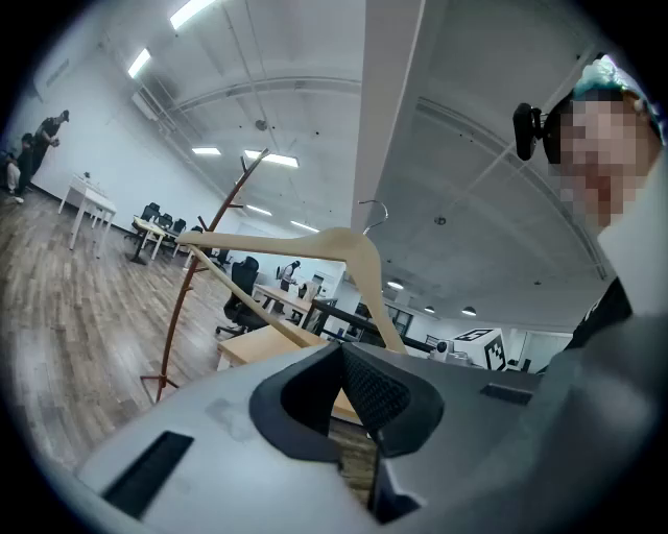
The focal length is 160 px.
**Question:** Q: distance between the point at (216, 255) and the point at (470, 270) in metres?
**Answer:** about 8.96 m

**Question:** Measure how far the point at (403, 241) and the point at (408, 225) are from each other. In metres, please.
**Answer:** about 0.74 m

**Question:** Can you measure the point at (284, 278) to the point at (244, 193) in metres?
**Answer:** about 4.31 m

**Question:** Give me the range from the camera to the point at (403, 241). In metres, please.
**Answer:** about 4.10 m

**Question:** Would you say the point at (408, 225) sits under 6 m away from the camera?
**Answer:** yes

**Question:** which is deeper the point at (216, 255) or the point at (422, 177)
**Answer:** the point at (216, 255)

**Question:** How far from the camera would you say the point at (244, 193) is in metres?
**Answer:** about 5.59 m

